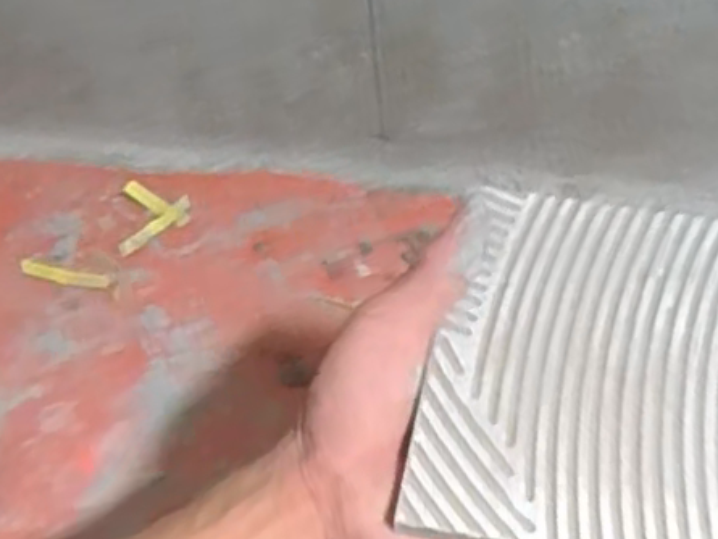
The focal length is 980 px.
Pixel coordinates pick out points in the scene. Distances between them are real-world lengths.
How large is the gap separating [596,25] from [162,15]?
0.318m

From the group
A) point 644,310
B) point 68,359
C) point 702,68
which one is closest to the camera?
point 644,310

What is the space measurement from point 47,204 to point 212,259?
0.155 metres

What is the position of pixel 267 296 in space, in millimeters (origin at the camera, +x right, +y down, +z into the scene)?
(-71, 21, 767)

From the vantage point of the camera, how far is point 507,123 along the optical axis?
0.757 m

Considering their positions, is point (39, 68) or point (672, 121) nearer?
point (672, 121)

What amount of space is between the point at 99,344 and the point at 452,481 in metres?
0.500

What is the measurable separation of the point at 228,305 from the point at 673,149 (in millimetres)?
369

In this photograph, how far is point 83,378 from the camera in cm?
73.7

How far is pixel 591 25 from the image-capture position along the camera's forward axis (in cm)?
68.0

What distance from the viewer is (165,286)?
2.596ft

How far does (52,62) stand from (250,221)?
0.200 meters

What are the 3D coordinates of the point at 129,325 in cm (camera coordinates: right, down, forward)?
(-17.7, 4.4, 77.1)

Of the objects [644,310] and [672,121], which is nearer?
[644,310]

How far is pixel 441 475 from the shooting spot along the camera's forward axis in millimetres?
317

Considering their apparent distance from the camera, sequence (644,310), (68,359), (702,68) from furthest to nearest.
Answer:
(68,359), (702,68), (644,310)

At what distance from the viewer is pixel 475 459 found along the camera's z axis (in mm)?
320

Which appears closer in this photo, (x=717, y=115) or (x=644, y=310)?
(x=644, y=310)

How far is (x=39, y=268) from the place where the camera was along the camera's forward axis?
31.98 inches

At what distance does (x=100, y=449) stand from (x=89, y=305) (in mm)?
125

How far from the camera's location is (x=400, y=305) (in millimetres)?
340

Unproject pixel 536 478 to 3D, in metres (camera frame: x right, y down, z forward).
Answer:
(0.058, 0.069, 0.316)

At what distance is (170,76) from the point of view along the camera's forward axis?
2.610 ft
